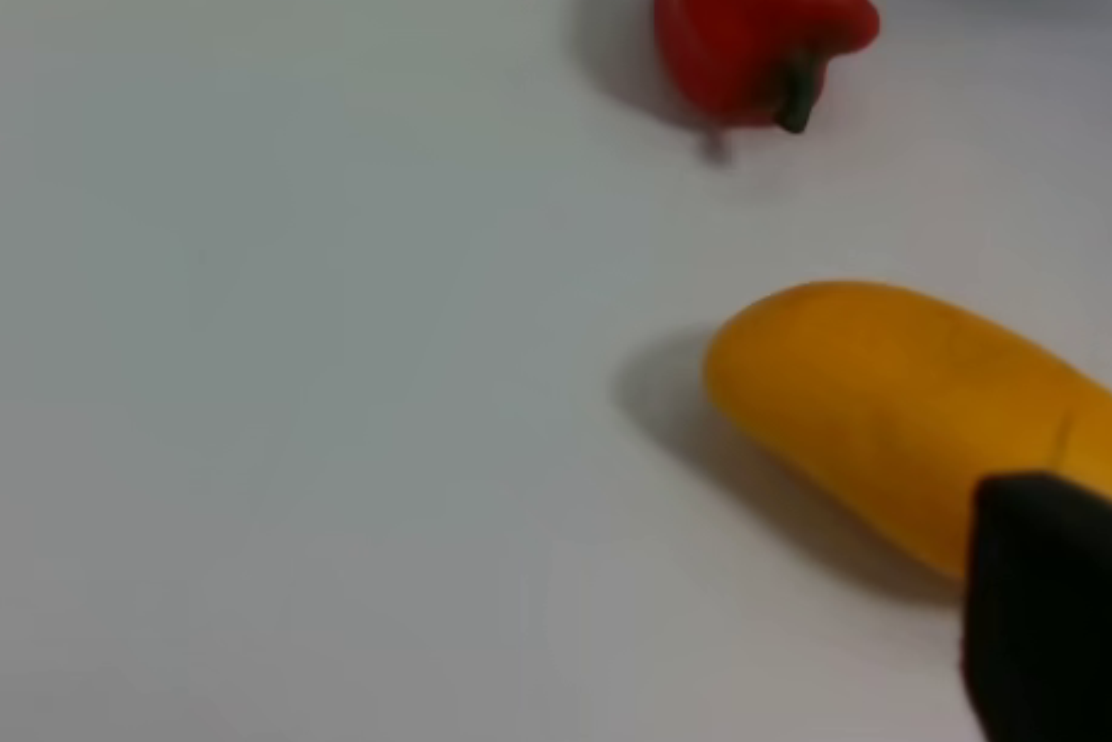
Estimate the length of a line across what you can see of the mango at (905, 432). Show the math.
Actual size ≈ 6.0 cm
Edges: (854, 511), (981, 319)
Apparent size = √((981 − 854)² + (511 − 319)²) = 230 px
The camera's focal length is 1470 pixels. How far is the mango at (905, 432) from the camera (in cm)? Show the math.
Distance = focal length × actual size / apparent size = 1470 × 6.0 / 230 = 38.3 cm
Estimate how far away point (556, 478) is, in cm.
40.9
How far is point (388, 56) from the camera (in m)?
0.520
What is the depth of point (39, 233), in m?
0.465
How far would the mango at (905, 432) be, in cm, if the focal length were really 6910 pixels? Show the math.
Distance = focal length × actual size / apparent size = 6910 × 6.0 / 230 = 180.3 cm
